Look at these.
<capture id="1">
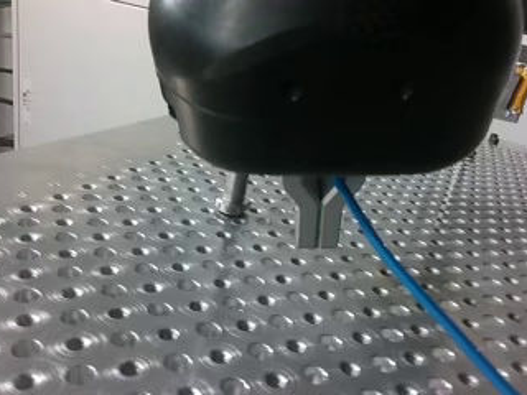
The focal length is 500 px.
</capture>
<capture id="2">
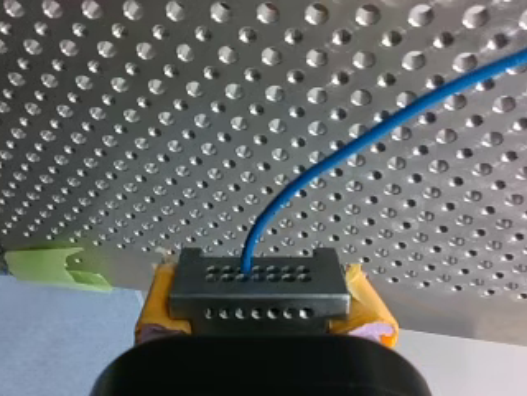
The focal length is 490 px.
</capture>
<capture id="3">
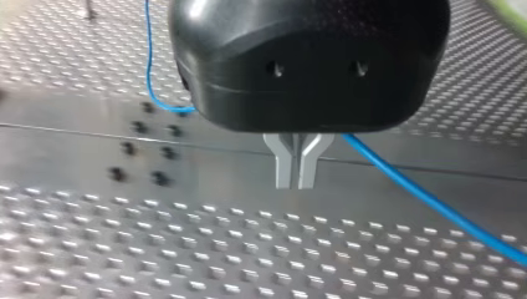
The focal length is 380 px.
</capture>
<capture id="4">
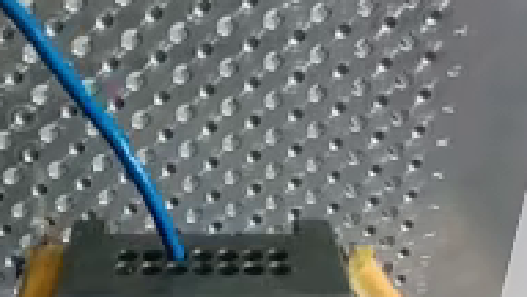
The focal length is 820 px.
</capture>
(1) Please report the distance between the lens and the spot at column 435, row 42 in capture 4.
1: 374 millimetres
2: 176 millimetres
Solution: 1
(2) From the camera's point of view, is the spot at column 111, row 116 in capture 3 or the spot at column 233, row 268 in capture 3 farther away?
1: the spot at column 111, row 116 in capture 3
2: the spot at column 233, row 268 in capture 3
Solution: 1
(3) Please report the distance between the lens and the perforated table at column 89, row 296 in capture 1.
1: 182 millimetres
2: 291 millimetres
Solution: 1
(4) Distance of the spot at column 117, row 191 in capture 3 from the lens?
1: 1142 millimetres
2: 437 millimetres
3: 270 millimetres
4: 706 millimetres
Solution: 3
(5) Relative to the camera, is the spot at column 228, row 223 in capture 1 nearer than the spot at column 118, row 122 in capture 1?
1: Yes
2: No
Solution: 1
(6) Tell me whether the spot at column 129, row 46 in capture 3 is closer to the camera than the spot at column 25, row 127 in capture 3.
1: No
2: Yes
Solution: 1
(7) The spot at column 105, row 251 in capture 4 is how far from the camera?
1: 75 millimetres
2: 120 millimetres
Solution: 2
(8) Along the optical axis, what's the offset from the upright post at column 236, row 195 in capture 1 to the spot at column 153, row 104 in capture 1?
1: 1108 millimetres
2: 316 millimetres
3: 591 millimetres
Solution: 1
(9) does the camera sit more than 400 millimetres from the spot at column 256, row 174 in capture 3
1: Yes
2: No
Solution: 2
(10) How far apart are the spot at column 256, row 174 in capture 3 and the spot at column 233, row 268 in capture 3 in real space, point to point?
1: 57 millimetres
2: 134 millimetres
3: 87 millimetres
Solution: 3
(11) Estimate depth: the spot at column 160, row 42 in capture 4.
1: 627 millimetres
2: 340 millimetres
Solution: 2
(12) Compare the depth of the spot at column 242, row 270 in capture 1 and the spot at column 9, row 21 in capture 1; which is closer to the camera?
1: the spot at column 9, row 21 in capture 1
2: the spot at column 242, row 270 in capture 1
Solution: 2
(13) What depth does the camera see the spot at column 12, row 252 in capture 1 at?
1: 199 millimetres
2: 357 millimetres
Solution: 1
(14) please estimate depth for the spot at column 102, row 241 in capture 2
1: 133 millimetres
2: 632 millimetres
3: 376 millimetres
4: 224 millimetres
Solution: 3
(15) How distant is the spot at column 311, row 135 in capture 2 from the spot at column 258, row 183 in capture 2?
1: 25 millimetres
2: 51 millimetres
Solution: 2
